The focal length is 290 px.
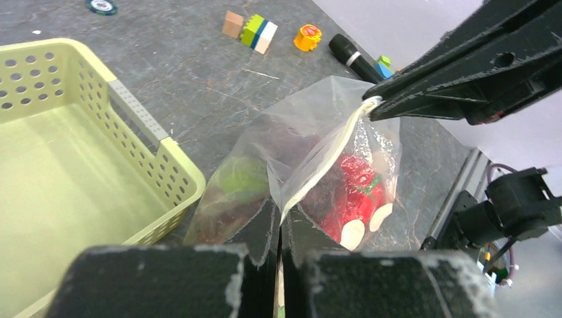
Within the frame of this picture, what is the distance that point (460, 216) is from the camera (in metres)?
0.488

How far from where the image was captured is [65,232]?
0.257 meters

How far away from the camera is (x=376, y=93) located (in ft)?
0.646

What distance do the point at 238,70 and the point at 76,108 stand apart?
246 millimetres

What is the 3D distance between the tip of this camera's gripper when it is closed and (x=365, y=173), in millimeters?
92

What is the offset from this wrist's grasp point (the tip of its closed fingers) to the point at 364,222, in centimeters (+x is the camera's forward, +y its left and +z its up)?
(6.6, -6.1, -2.8)

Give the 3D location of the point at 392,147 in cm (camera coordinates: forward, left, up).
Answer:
(24.0, -8.9, 1.0)

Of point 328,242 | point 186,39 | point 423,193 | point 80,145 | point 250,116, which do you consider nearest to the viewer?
point 328,242

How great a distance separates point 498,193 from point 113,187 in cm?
51.4

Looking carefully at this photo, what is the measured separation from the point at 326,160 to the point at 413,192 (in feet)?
1.369

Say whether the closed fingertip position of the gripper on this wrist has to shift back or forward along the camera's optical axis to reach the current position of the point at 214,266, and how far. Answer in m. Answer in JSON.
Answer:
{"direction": "back", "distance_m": 0.117}

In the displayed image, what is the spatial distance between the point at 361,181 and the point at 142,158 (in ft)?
0.717

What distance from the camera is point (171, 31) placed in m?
0.467

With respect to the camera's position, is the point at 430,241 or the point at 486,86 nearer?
the point at 486,86

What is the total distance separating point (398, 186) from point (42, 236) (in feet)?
1.573

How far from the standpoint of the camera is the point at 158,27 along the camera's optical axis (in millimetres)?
459

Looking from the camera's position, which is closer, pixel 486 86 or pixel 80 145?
pixel 486 86

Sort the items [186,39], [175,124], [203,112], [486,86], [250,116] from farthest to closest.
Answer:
1. [186,39]
2. [250,116]
3. [203,112]
4. [175,124]
5. [486,86]

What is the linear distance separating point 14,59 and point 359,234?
1.088ft

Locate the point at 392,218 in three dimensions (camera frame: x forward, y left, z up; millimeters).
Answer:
(449, -168, -93)

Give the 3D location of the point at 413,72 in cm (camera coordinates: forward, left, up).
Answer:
(18.4, -8.3, 5.6)

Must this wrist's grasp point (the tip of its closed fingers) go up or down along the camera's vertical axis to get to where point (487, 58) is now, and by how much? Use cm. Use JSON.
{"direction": "up", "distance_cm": 7.7}

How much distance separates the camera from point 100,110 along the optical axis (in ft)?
0.982

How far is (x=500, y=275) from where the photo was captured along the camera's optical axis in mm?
478

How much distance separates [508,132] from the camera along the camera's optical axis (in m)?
0.659

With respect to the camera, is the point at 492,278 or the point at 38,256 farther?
the point at 492,278

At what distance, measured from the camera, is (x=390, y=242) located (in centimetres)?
41.9
